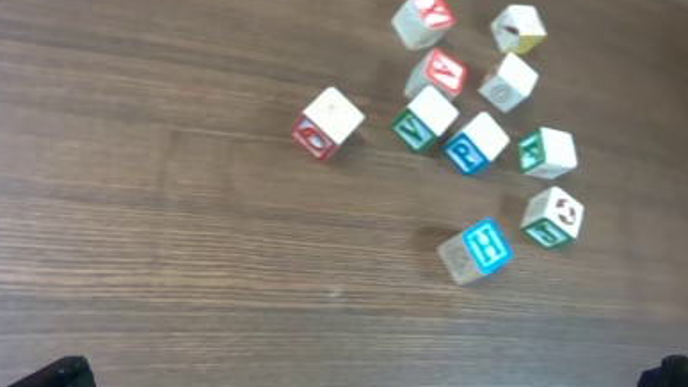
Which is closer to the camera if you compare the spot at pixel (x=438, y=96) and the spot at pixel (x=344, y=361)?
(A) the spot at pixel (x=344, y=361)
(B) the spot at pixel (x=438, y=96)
A
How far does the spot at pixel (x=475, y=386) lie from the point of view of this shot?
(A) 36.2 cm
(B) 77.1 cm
A
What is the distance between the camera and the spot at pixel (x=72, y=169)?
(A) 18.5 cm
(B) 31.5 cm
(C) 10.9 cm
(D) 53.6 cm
B
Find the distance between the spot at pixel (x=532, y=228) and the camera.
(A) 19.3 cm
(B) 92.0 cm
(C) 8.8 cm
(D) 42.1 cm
D
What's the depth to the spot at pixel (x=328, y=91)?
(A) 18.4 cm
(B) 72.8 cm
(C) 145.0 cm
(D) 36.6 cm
D
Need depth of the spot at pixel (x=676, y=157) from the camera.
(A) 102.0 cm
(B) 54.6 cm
B
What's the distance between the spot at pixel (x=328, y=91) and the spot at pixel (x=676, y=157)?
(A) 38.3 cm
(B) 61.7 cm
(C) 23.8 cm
A
